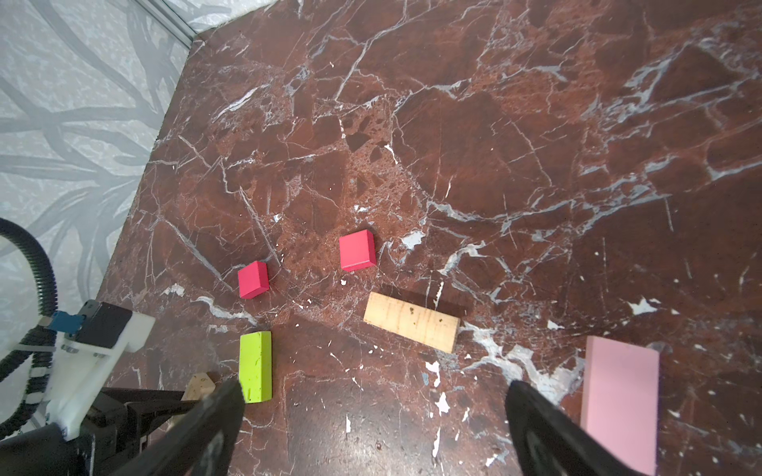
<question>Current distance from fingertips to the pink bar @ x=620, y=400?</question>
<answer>Distance is 15.6 centimeters.</answer>
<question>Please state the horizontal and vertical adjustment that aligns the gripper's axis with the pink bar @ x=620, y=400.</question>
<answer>It's 14.2 centimeters to the right and 5.6 centimeters down in the gripper's frame.</answer>
